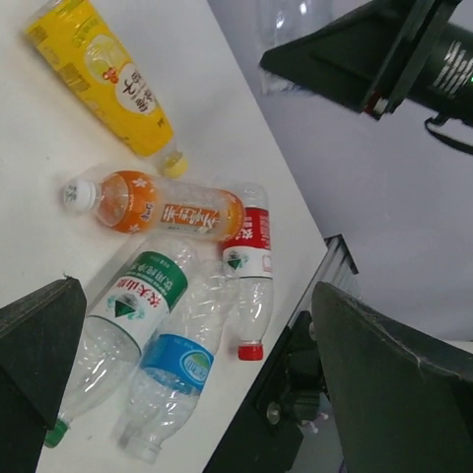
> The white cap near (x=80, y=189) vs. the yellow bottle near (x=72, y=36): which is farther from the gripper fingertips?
The yellow bottle.
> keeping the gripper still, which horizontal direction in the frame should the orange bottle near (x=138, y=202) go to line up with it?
Right.
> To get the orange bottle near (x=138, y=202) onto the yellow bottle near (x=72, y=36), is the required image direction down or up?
Up.
